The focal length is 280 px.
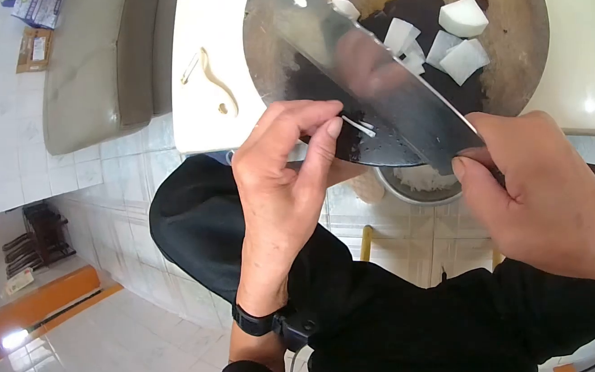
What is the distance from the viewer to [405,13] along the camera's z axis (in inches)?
7.70

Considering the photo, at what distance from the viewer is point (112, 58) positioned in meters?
0.580

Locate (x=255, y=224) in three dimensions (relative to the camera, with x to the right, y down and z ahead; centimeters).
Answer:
(-3.0, 2.7, 19.6)

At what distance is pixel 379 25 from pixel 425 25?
4.1cm

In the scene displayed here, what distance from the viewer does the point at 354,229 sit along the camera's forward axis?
784mm

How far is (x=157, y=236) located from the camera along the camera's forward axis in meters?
0.318

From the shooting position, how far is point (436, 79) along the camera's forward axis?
195mm

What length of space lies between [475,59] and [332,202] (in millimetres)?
642

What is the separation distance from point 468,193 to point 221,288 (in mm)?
302

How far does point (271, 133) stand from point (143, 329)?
1.614m

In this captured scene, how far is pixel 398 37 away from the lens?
19.7 cm

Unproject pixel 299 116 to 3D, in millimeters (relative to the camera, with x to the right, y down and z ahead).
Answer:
(0, -46, 182)

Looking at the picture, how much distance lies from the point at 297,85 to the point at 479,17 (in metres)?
0.174

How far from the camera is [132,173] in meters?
1.267

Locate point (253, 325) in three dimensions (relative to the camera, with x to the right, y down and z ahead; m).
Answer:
(-0.049, 0.141, 0.256)

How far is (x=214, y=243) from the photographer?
11.78 inches

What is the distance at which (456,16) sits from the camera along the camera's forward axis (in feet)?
0.494
